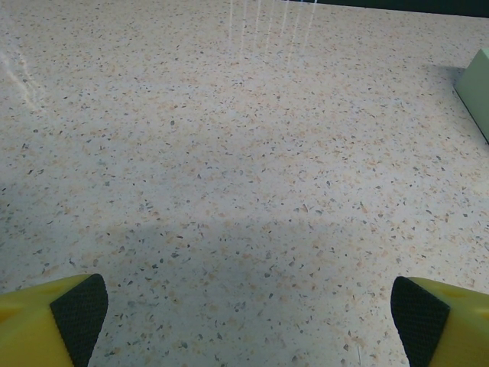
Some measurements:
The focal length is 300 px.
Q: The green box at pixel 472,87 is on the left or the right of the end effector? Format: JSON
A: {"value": "right"}
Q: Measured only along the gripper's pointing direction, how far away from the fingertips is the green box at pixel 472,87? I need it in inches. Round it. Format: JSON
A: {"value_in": 9}
